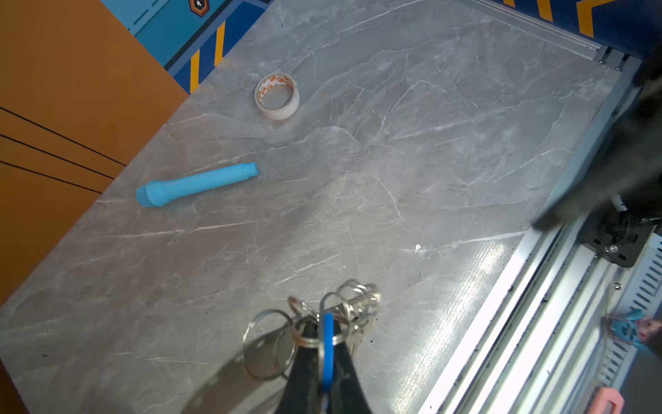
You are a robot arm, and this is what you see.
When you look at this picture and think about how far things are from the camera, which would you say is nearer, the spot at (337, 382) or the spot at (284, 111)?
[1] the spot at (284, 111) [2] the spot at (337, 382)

2

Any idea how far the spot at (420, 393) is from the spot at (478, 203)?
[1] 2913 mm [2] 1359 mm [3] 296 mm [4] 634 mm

3

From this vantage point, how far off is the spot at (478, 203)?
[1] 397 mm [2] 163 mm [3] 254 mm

1

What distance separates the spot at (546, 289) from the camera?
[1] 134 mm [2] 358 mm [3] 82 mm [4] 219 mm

2

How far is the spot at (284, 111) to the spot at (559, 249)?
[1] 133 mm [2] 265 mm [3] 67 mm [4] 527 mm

4

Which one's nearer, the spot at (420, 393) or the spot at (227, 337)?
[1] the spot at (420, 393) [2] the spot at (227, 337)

1

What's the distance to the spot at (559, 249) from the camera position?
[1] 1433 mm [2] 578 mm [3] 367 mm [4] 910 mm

3

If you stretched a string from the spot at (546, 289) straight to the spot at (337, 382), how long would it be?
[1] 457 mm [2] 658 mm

1

